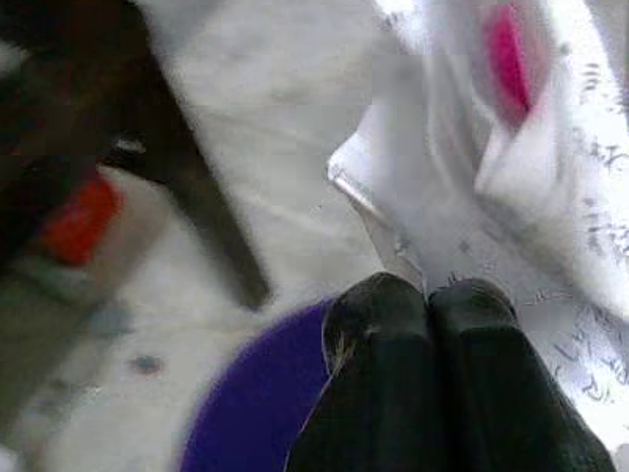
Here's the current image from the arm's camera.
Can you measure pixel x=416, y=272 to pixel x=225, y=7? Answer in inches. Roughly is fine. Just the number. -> 37
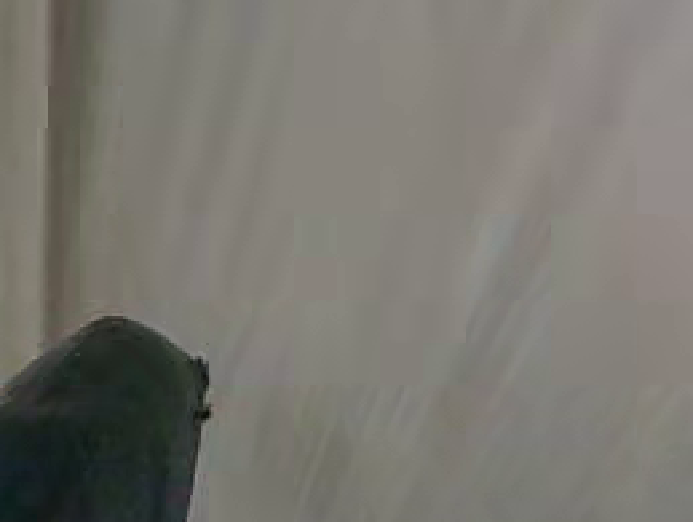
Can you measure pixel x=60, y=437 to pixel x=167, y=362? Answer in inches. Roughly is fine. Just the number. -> 1
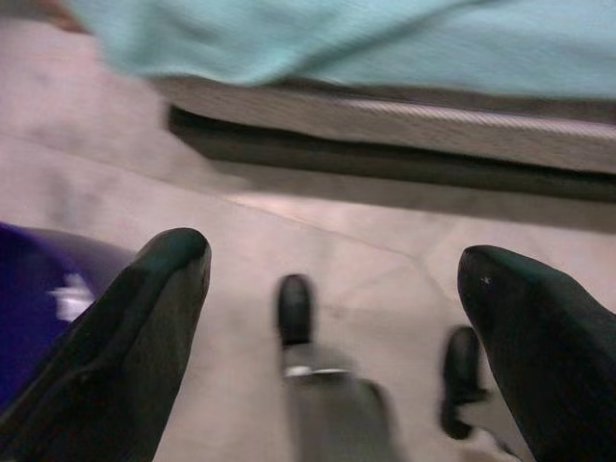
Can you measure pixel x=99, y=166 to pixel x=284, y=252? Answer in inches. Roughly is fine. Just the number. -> 13
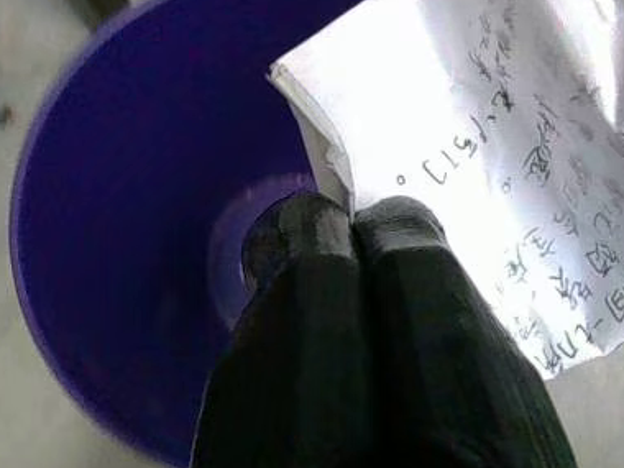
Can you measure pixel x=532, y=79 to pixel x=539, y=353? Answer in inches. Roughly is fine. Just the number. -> 2
